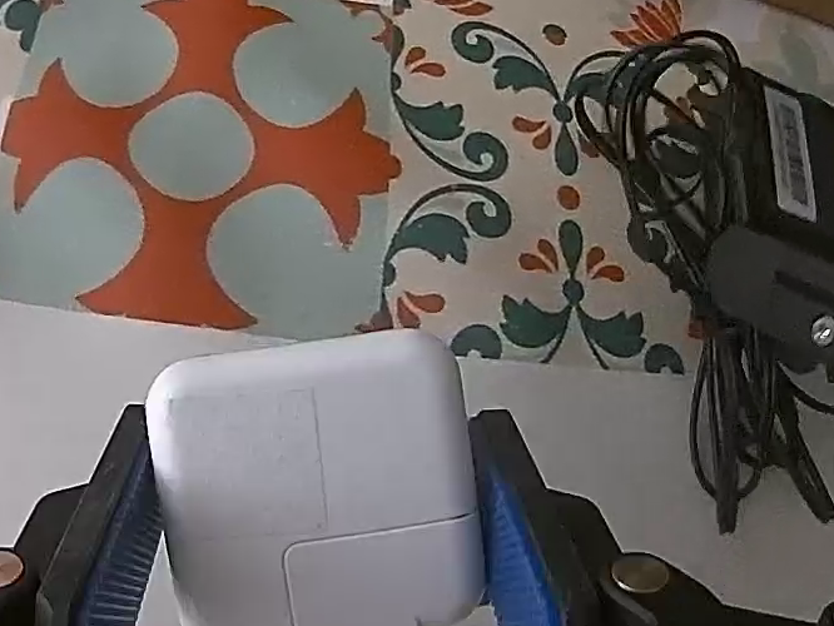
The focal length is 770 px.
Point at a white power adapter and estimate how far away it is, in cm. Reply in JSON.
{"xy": [313, 468], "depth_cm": 9.8}
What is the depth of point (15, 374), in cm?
15.2
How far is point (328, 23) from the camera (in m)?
0.194
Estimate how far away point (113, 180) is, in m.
0.171
